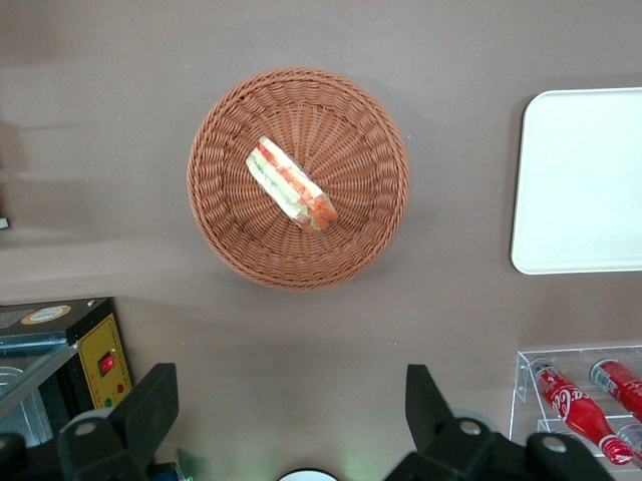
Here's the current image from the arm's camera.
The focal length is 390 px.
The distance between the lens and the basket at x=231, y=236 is 0.554m.
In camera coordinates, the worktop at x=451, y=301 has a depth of 0.615m.
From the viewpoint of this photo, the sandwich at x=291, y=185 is 0.463m away.
